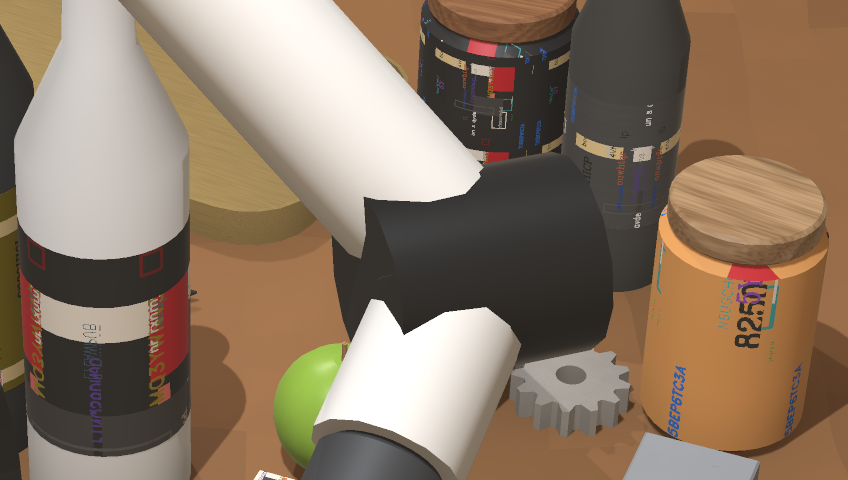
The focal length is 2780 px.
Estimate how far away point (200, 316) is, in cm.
142.0
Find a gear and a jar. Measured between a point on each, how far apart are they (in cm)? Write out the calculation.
Gear: pixel (571, 392), depth ≈ 135.7 cm
Jar: pixel (734, 303), depth ≈ 129.0 cm
Gap across the image ≈ 8.5 cm
Depth gap = 135.7 - 129.0 = 6.7 cm
Distance = sqrt(gap across the image^2 + depth gap^2) = sqrt(8.5^2 + 6.7^2) = 10.8 cm
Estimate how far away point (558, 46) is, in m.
1.429
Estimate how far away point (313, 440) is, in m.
0.836
